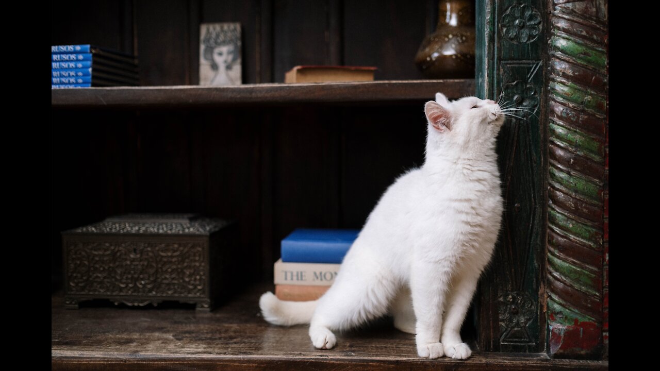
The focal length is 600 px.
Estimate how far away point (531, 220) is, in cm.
79.6
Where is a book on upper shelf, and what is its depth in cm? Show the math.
Pixel: (329, 74)
Endpoints: (284, 74), (375, 70)
Span in the image = √((375 − 284)² + (74 − 70)²) = 91 px
True span ≈ 13.7 cm
Distance = focal length × true span / span in the image = 600 × 13.7 / 91 = 90.3 cm
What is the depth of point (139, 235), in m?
0.96
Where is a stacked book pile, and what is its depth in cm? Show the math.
Pixel: (91, 67)
Endpoints: (51, 64), (137, 70)
Span in the image = √((137 − 51)² + (70 − 64)²) = 86 px
True span ≈ 13.4 cm
Distance = focal length × true span / span in the image = 600 × 13.4 / 86 = 93.5 cm
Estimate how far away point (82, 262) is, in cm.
96.9
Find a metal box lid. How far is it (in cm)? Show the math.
Pixel: (153, 225)
Endpoints: (62, 232), (230, 222)
Span in the image = √((230 − 62)² + (232 − 222)²) = 168 px
True span ≈ 27.8 cm
Distance = focal length × true span / span in the image = 600 × 27.8 / 168 = 99.3 cm
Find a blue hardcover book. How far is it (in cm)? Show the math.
Pixel: (317, 246)
Endpoints: (282, 250), (357, 237)
Span in the image = √((357 − 282)² + (250 − 237)²) = 76 px
True span ≈ 12.0 cm
Distance = focal length × true span / span in the image = 600 × 12.0 / 76 = 94.7 cm
